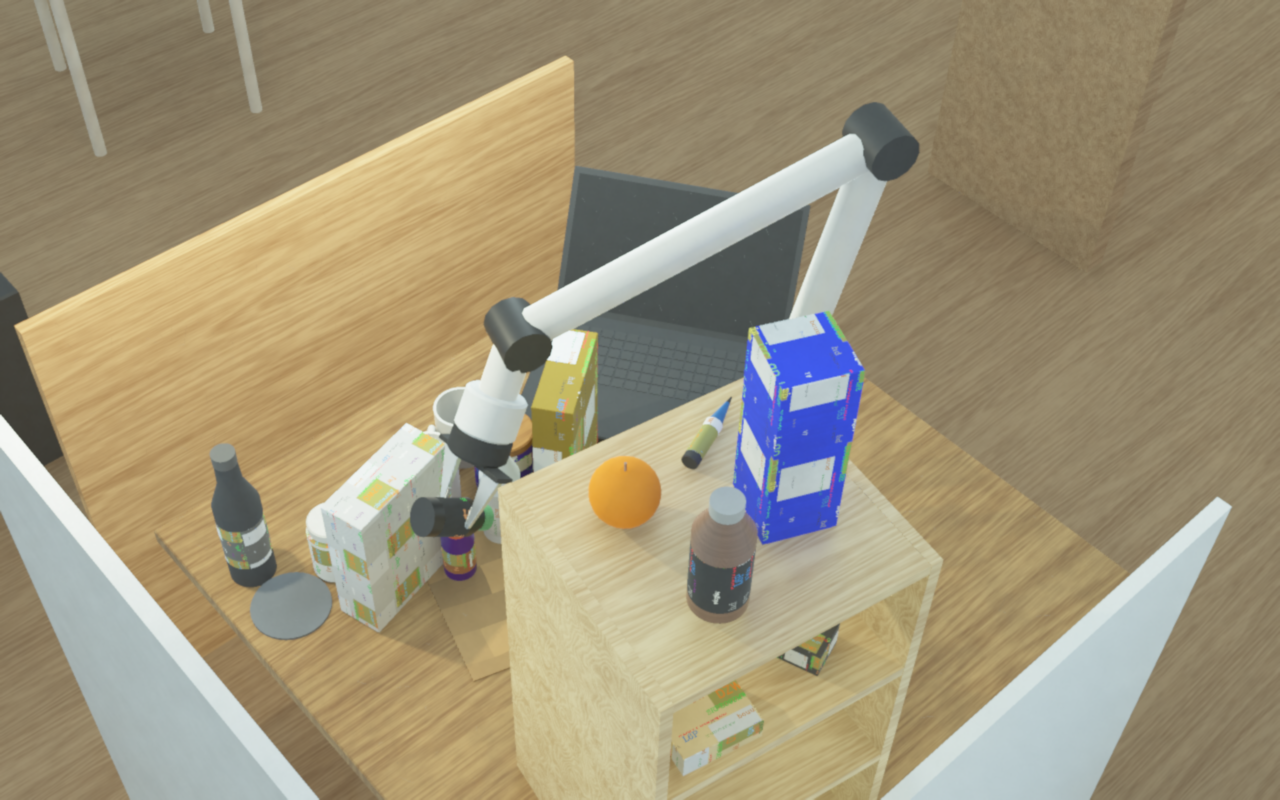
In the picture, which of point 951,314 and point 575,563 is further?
point 951,314

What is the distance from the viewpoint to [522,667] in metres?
1.620

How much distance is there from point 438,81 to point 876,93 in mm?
1098

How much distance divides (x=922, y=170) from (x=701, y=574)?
252.8 cm

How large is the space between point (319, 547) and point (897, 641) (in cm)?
78.4

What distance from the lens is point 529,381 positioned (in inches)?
87.68

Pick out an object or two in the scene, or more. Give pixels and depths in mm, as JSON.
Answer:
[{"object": "box", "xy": [796, 425], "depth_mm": 1291}]

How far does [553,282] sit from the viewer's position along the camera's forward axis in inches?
108.95

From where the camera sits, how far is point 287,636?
1929 mm

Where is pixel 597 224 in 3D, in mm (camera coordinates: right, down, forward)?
(-63, -262, 2294)

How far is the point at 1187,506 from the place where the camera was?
2970mm

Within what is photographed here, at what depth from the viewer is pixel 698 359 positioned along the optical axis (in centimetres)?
226.5

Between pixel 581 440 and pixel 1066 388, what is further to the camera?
pixel 1066 388

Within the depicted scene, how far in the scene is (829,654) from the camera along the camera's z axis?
1.521m

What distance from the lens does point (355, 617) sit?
1.948 m

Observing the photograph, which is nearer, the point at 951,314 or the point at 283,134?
the point at 951,314

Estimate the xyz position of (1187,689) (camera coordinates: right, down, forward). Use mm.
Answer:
(957, 506, 2689)

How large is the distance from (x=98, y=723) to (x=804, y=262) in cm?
184.5
